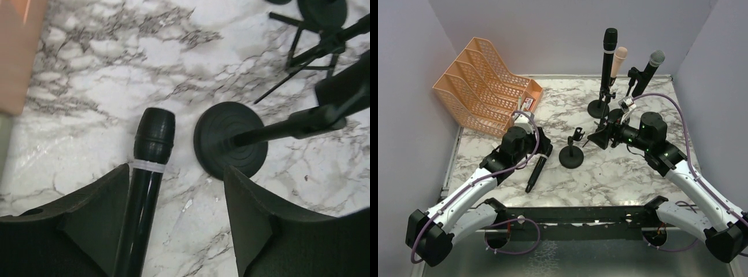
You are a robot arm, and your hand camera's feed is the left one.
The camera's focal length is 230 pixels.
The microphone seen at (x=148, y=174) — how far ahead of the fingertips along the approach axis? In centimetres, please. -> 4.9 cm
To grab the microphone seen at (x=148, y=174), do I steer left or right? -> Left
